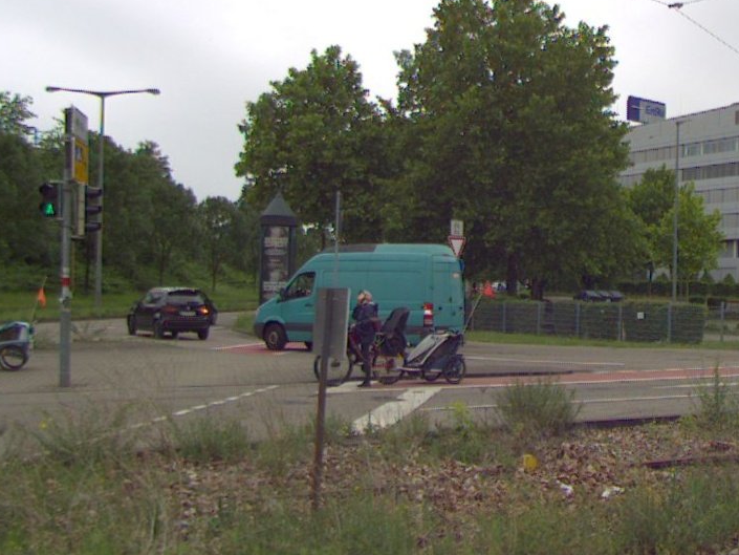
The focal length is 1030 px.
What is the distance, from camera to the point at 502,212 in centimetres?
4464

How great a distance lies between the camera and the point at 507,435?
29.8 ft

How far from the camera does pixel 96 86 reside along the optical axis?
49.3m

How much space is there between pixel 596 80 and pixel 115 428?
47617 mm

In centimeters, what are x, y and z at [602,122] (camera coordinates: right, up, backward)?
(1042, 664, -4511)

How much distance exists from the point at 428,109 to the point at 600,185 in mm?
8676

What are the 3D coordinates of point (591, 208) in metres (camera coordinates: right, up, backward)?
(10.23, 3.03, -46.27)

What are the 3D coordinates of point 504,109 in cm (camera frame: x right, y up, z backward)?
(619, 726, -4621)

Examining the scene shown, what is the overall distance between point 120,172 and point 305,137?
30.2 meters

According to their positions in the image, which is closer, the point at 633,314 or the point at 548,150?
the point at 633,314

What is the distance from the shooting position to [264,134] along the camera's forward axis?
49709mm

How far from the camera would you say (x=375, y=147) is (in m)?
50.6

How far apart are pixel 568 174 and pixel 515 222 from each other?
3.08 meters

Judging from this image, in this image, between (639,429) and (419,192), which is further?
(419,192)

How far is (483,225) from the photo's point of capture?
4907cm

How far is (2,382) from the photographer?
16.8 metres

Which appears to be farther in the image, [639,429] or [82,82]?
[82,82]

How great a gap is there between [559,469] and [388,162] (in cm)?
4315

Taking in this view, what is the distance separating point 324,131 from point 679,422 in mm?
38474

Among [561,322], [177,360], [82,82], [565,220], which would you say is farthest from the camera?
[82,82]

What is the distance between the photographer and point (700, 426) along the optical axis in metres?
10.7

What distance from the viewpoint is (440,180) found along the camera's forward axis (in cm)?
5395

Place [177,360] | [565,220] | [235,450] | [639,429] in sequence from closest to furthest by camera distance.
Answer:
1. [235,450]
2. [639,429]
3. [177,360]
4. [565,220]
